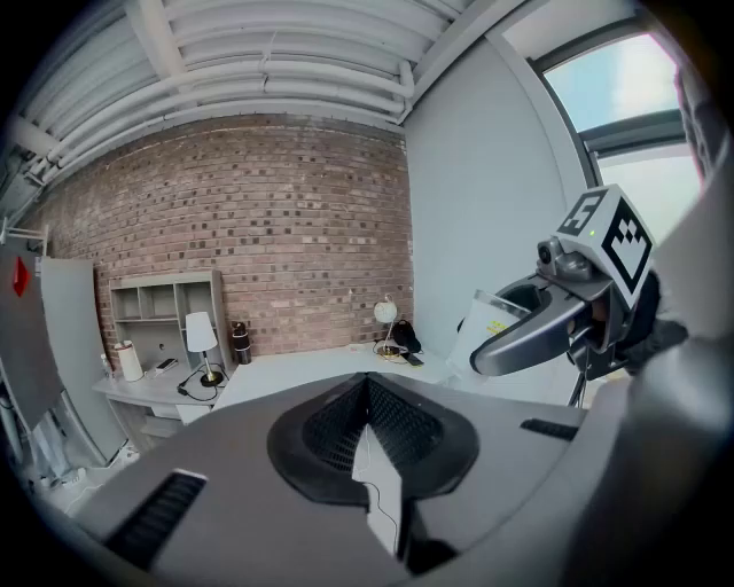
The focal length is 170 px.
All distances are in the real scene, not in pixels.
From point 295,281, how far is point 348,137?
1.172 metres

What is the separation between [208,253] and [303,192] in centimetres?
72.7

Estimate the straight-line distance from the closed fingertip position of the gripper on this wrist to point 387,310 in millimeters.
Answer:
842

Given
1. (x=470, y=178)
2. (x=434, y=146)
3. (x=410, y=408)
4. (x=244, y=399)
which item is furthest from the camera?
(x=434, y=146)

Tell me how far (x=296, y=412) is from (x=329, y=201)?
1237 mm

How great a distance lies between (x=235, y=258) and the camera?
90.9cm

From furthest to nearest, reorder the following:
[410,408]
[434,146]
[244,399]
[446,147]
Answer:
[434,146]
[446,147]
[244,399]
[410,408]

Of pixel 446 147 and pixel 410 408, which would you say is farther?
pixel 446 147

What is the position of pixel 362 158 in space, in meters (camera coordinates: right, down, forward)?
(-0.019, -1.017, 1.123)

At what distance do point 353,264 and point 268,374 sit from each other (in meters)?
0.858

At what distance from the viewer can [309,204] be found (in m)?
1.033

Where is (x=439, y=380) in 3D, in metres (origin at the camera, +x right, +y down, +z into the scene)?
(0.369, 0.438, 0.766)

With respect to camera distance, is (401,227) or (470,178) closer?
(470,178)

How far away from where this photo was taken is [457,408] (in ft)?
0.182

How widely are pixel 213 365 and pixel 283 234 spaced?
0.951 meters

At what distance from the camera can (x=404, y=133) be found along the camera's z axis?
121.6cm

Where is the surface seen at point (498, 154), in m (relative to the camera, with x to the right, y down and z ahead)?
(0.659, -0.687, 0.592)

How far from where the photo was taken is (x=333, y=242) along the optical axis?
1116 mm

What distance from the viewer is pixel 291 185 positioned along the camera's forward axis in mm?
978

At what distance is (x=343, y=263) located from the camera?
3.788 ft

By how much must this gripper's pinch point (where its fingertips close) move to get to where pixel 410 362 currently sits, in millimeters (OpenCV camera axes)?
(246, 351, 820)

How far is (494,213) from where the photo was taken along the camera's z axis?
2.267 feet

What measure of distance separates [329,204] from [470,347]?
1.189 m

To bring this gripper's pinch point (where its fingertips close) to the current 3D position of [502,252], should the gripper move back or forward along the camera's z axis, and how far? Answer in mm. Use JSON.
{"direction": "forward", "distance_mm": 574}

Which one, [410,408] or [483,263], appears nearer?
[410,408]

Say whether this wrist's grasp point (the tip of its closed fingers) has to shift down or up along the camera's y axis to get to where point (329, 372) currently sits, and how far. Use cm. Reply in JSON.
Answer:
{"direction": "down", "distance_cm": 37.7}

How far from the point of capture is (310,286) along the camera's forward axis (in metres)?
1.091
